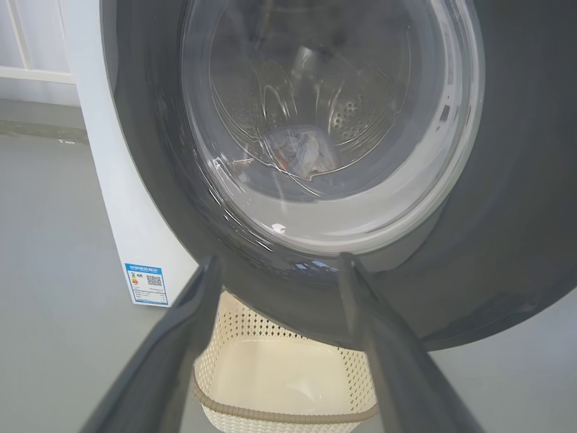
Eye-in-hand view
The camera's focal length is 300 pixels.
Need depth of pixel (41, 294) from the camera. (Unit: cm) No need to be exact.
62
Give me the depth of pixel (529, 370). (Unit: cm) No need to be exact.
60
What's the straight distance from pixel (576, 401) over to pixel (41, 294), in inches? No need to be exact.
44
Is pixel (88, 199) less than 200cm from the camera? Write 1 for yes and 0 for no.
1
